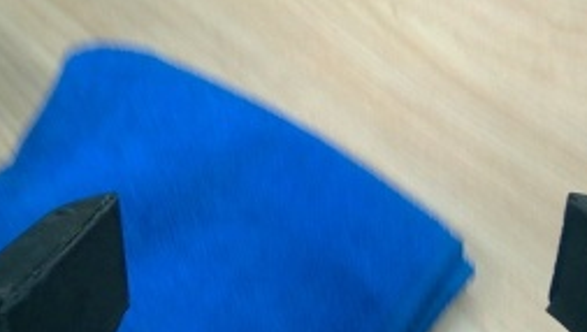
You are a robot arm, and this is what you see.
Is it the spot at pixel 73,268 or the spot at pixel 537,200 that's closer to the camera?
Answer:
spot at pixel 73,268
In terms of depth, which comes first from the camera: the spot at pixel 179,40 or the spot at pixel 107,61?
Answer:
spot at pixel 107,61
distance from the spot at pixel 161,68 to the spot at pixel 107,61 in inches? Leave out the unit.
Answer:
0.7
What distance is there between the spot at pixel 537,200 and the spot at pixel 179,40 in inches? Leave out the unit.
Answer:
6.6
